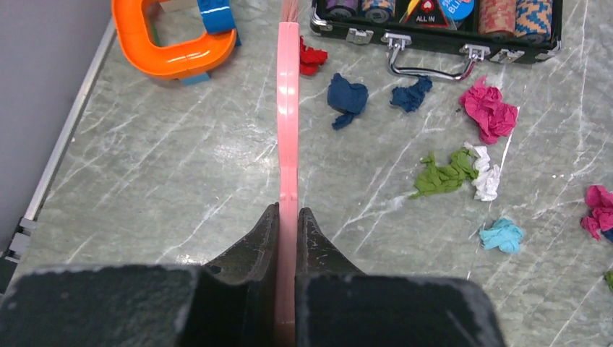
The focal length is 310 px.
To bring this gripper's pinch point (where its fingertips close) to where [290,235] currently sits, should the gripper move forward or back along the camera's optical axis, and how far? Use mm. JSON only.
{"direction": "back", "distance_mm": 44}

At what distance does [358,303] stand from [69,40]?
1.511 ft

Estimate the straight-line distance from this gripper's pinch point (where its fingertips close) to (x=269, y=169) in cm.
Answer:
23.0

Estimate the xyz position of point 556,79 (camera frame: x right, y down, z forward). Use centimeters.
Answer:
(32.7, -12.6, 40.2)

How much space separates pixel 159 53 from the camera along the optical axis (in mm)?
340

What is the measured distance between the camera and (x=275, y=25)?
0.39m

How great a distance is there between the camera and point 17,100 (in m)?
0.32

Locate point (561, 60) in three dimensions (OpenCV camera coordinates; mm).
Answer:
(335, -151, 404)

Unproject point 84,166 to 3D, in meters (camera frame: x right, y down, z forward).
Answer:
(-0.262, -0.010, 0.365)

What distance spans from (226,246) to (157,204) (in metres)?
0.10

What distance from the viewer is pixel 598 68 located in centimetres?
40.6

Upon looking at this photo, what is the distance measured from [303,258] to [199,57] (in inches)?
12.62

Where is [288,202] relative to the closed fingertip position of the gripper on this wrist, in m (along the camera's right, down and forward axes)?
(-0.001, -0.006, -0.022)

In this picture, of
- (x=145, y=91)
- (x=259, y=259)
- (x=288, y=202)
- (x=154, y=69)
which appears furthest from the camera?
(x=145, y=91)

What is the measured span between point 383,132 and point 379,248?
14.1 cm

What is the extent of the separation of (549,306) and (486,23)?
1.149 feet

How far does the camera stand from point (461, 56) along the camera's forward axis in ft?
1.30

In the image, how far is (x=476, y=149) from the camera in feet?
1.22

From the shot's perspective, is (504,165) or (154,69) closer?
(154,69)

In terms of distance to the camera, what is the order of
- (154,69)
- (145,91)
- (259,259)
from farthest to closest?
1. (145,91)
2. (154,69)
3. (259,259)

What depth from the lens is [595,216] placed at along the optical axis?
37.4 cm

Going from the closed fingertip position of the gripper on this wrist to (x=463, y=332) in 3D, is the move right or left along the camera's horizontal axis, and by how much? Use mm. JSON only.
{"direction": "right", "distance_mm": 22}

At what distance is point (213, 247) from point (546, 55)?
0.45 meters

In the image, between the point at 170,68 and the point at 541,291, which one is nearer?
the point at 170,68

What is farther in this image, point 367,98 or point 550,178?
point 550,178

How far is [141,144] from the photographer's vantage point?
0.37m

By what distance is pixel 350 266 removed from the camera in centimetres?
8.1
